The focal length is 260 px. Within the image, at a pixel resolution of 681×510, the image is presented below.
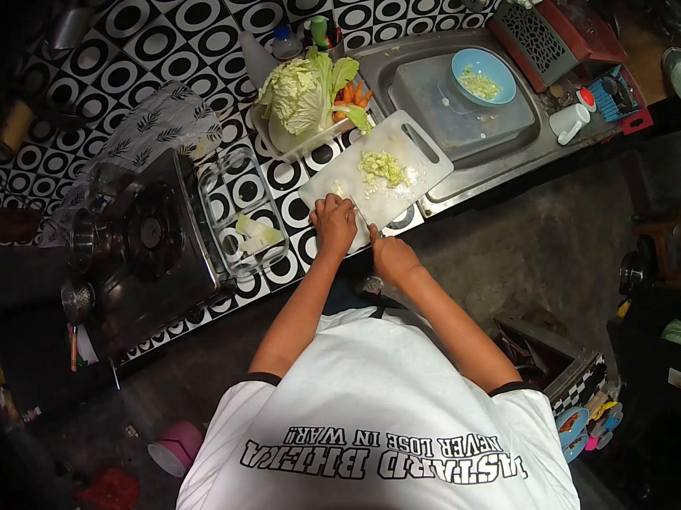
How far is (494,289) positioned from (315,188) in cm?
126.1

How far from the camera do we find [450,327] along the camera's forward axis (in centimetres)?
34.8

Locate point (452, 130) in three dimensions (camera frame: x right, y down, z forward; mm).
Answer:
(259, -298, 532)

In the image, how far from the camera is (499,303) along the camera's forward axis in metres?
1.33

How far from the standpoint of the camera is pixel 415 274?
0.41 m

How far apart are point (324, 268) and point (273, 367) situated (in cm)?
21.0

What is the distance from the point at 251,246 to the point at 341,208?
9.41 inches

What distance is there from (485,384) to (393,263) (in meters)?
0.24

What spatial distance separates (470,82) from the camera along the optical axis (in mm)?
492

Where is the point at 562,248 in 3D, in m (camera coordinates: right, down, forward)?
(1.481, -0.049, 1.295)

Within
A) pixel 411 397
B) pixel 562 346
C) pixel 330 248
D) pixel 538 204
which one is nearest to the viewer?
pixel 411 397

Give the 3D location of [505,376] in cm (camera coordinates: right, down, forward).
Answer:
(23.0, 17.5, 28.7)

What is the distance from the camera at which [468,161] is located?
578 mm

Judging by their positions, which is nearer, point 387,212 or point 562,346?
point 387,212

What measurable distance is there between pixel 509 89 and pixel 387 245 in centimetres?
55.4

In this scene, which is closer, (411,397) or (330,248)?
(411,397)

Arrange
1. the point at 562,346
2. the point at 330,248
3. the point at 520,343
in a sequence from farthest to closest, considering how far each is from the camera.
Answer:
the point at 520,343 > the point at 562,346 > the point at 330,248

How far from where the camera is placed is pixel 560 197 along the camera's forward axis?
1.25 metres

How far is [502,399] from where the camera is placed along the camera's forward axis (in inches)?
9.82

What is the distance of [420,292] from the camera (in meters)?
0.39

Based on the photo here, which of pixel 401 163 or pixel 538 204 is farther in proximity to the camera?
pixel 538 204

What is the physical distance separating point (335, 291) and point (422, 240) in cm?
69.3

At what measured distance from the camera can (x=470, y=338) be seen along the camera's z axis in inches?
12.94
